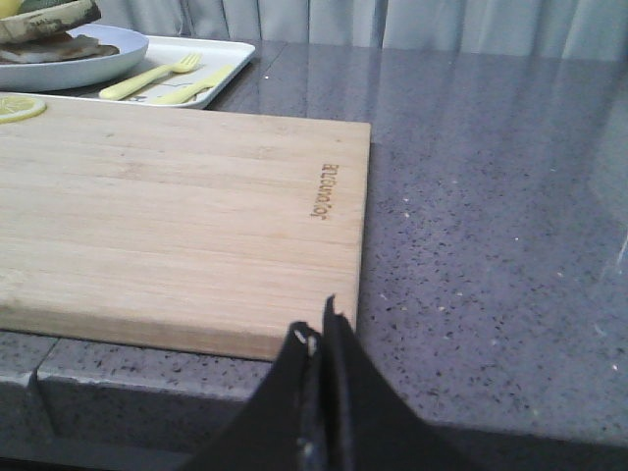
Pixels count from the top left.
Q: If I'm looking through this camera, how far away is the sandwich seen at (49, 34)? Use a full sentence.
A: Measured from the camera, the sandwich seen at (49, 34) is 43.3 centimetres away.
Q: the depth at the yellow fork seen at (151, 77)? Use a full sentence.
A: The camera is separated from the yellow fork seen at (151, 77) by 49.0 centimetres.
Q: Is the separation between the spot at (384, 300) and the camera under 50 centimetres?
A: Yes.
